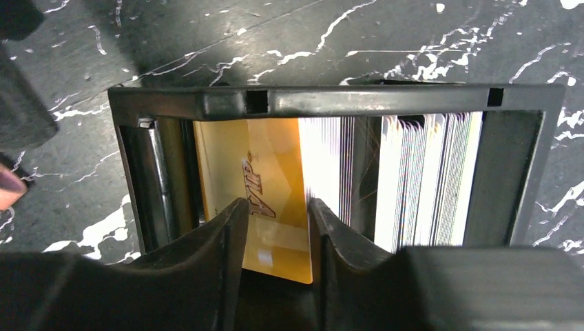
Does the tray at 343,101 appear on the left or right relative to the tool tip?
right
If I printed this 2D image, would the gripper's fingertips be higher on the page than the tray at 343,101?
no
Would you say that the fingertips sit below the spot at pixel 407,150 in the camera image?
yes
